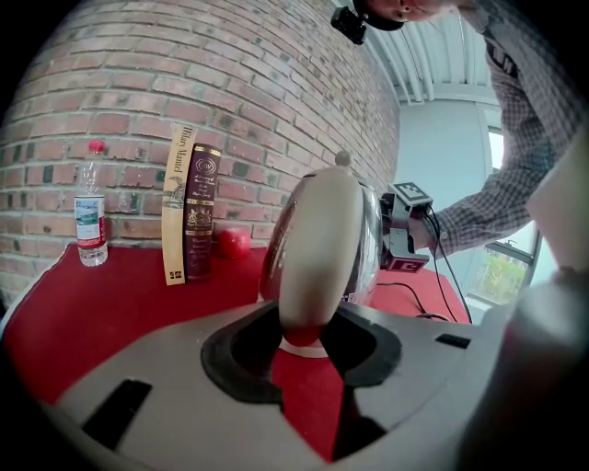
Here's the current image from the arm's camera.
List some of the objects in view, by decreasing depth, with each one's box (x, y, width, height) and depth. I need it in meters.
- red apple: [217, 228, 33, 30], 0.308 m
- dark red whisky box: [183, 144, 38, 137], 0.174 m

